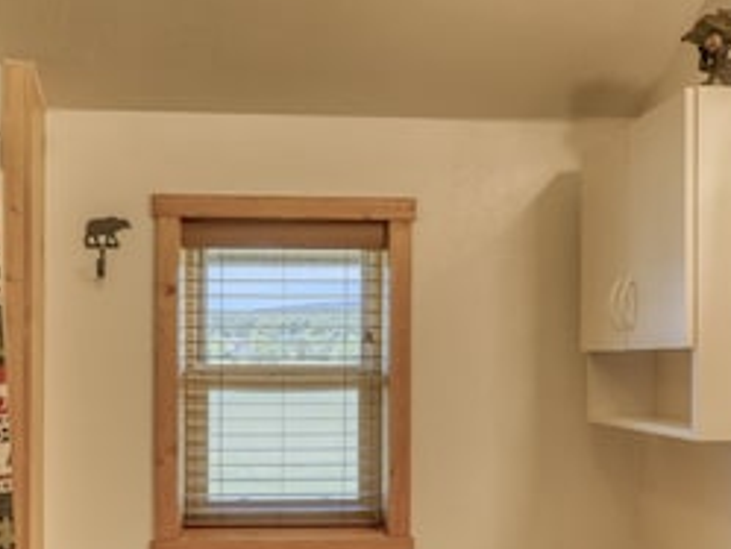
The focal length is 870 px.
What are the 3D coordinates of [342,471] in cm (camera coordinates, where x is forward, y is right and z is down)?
(259, -7, 60)

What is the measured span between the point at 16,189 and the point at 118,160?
0.34m

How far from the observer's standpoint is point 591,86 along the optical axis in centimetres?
253

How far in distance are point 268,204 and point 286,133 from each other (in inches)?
8.5

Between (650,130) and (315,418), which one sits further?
(315,418)

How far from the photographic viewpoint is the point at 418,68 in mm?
2461

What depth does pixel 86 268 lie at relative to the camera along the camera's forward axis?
252cm

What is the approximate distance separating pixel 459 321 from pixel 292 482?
695mm

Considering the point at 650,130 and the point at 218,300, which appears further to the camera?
the point at 218,300

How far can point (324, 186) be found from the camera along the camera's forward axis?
2.59m

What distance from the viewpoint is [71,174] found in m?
2.54

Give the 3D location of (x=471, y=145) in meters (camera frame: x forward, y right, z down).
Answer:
(2.62, 0.32, -0.37)

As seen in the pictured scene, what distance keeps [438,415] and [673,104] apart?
3.58 feet

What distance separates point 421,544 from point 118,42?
5.26ft

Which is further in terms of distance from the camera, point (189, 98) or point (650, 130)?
point (189, 98)

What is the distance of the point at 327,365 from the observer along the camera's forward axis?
260 centimetres

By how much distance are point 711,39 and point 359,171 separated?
103 centimetres

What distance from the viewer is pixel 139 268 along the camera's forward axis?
8.28ft

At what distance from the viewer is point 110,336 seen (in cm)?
250

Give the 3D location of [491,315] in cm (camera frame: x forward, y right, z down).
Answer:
(258, 38, 13)

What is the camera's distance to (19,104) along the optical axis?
2322mm
